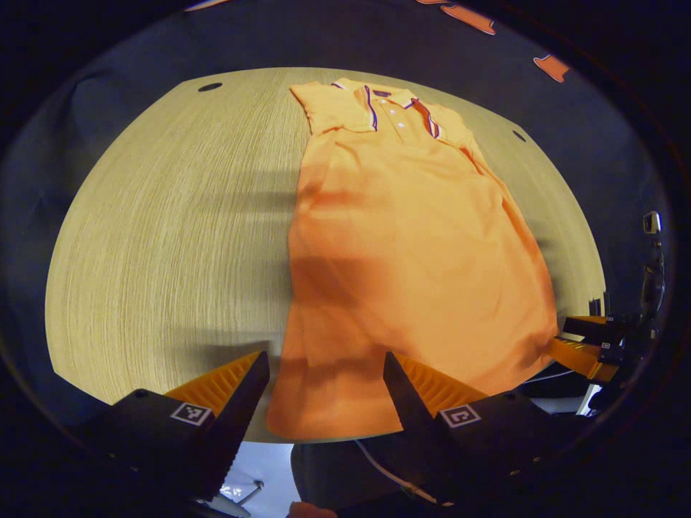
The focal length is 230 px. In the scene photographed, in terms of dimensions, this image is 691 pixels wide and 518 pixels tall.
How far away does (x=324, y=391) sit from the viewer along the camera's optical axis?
0.149 m

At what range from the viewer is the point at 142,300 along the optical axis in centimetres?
14.7

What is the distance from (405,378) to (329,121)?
0.328 meters

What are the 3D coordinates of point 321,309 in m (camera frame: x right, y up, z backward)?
(-0.019, -0.044, -0.175)

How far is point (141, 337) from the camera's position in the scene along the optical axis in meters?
0.134

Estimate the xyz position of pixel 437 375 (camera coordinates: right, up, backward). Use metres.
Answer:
(0.057, -0.078, -0.113)

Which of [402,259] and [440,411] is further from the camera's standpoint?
[402,259]

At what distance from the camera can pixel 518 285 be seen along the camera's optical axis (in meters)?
0.216

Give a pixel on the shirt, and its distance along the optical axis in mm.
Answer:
(413, 259), 201 mm

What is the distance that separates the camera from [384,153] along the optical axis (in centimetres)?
25.0

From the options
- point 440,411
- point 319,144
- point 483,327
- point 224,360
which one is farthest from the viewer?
point 319,144

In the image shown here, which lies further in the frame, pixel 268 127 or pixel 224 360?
pixel 268 127

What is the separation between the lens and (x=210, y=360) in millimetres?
146

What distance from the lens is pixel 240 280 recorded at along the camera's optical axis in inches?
6.87

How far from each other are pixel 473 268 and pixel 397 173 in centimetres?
14.2

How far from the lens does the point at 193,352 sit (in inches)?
5.68

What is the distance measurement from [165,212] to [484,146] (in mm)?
516

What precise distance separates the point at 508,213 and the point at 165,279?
15.87 inches
